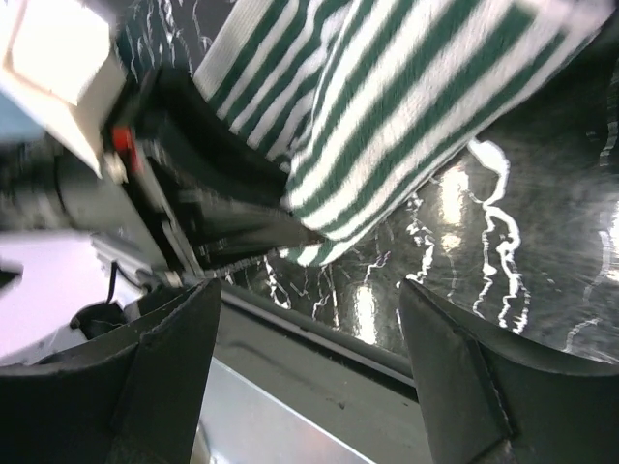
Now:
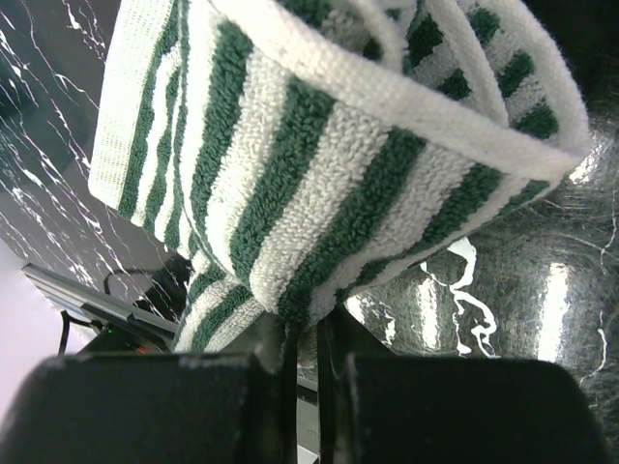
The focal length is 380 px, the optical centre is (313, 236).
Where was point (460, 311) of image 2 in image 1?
[490, 228]
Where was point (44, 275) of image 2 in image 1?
[109, 240]
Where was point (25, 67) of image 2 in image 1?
[177, 33]
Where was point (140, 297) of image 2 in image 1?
hidden
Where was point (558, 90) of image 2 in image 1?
out of view
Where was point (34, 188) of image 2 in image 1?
hidden
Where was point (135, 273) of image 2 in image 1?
hidden
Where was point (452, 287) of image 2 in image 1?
[485, 203]
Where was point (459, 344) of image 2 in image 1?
[486, 265]
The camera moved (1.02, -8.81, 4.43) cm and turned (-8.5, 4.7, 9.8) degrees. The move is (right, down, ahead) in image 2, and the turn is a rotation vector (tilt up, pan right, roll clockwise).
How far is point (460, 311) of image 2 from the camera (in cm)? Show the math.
Match in image 1: (490, 228)
Lens distortion: small
Without the rotation = (490, 228) rotated by (8.5, -4.7, -9.8) degrees = (448, 145)
Disparity in y = 145 - 311 = -166 px
Pixels from centre = 145 - 236 = -91 px
Depth = (focal length * move down - pixels from centre * move ahead) / disparity = (380 * (-8.81) - (-91) * 4.43) / (-166) = (-3347.8 - (-403.13)) / (-166) = -2944.67 / (-166) = 17.7 cm
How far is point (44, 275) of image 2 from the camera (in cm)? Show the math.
Match in image 1: (109, 240)
Lens distortion: small
Without the rotation = (109, 240) rotated by (8.5, -4.7, -9.8) degrees = (65, 222)
Disparity in y = 222 - 275 = -53 px
Pixels from centre = 222 - 236 = -14 px
Depth = (focal length * move down - pixels from centre * move ahead) / disparity = (380 * (-8.81) - (-14) * 4.43) / (-53) = (-3347.8 - (-62.02)) / (-53) = -3285.78 / (-53) = 62.0 cm
